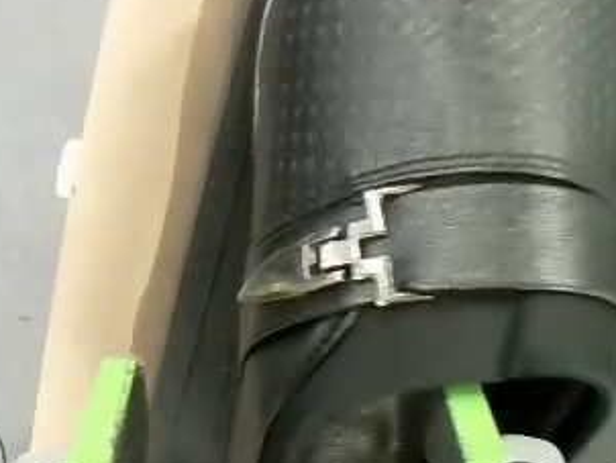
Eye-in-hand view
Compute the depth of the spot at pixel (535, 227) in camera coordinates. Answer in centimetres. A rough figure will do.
Its depth is about 14 centimetres.
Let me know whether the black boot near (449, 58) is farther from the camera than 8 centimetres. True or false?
true
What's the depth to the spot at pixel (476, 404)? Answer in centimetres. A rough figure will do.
13 centimetres from the camera.
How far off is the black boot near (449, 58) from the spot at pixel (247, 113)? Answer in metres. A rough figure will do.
Roughly 0.07 metres in a straight line.
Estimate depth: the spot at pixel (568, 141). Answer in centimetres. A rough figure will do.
Maybe 15 centimetres.
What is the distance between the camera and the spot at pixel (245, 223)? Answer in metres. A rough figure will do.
I'd estimate 0.21 metres.
